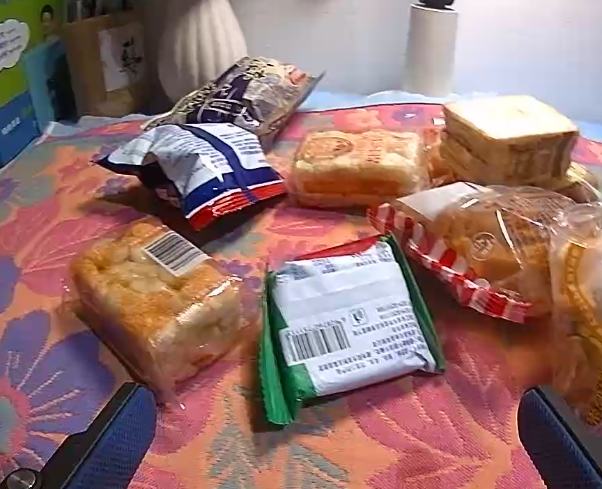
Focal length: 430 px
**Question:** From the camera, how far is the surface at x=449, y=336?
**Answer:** approximately 18 centimeters

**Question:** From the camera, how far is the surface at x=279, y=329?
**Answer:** approximately 15 centimeters

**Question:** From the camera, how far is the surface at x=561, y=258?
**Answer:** approximately 14 centimeters

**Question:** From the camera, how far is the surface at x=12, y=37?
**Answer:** approximately 34 centimeters

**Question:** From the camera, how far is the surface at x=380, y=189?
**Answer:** approximately 24 centimeters

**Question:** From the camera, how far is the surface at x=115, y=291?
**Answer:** approximately 16 centimeters

